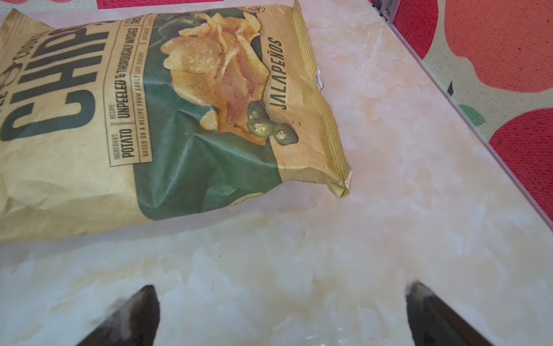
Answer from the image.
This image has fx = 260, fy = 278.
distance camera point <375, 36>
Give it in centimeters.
34.5 centimeters

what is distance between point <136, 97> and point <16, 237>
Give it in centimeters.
9.9 centimeters

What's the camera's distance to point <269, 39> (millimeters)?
191 millimeters

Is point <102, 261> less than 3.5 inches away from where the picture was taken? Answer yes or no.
No

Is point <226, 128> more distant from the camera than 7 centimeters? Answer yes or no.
Yes

